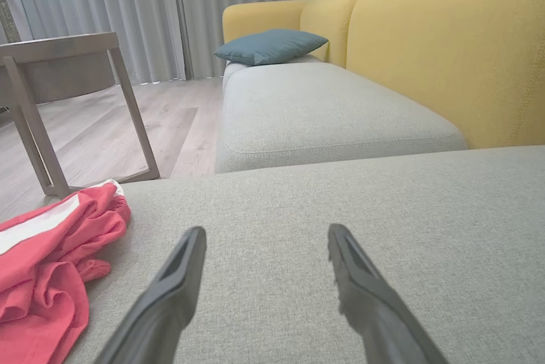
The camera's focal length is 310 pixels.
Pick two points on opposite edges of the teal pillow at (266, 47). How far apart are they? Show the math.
True size: about 63.4 cm
Edge pixels: (215, 54), (326, 39)
Size in pixels = sqrt((326 - 215)^2 + (54 - 39)^2) = 112 px
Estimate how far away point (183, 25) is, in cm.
329.4
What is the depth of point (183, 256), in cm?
9.1
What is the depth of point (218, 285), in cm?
26.7
